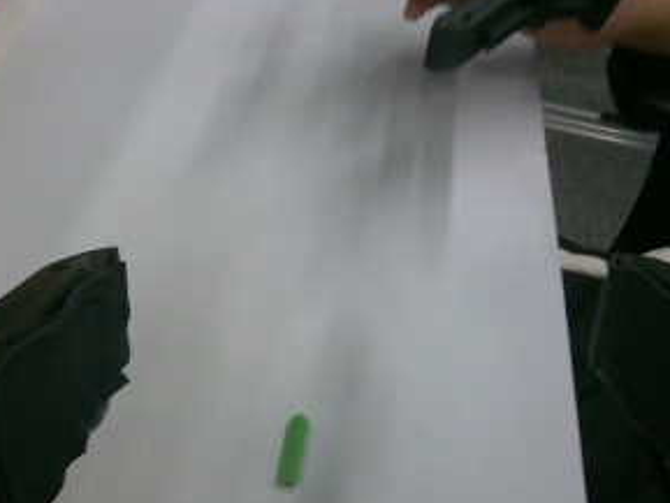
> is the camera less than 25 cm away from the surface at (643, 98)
No
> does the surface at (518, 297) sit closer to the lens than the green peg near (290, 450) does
No
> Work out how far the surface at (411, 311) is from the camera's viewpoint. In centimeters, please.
22.7 cm
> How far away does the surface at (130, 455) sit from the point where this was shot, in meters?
0.179 m
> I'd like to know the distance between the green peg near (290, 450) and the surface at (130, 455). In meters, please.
0.059 m
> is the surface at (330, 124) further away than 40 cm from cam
No
